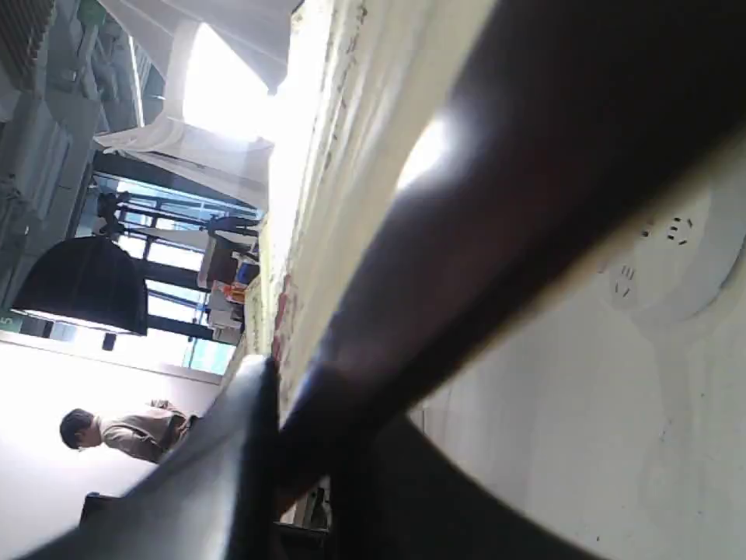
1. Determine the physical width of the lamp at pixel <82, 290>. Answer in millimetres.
630 mm.
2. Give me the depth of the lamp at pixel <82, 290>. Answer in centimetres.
372.4 cm.
